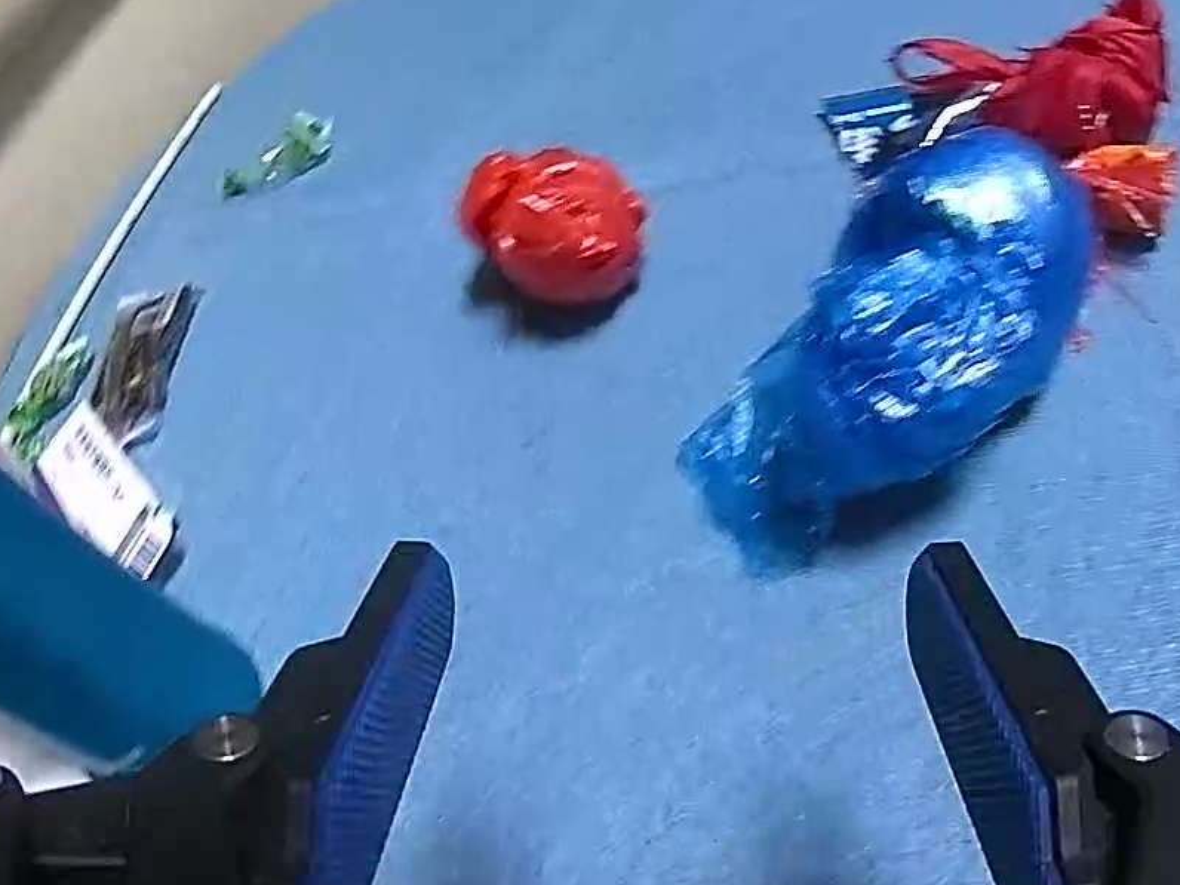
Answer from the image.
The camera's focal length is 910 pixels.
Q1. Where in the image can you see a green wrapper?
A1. (280, 154)

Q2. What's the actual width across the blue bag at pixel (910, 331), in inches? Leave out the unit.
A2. 2.1

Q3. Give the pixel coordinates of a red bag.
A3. (1075, 73)

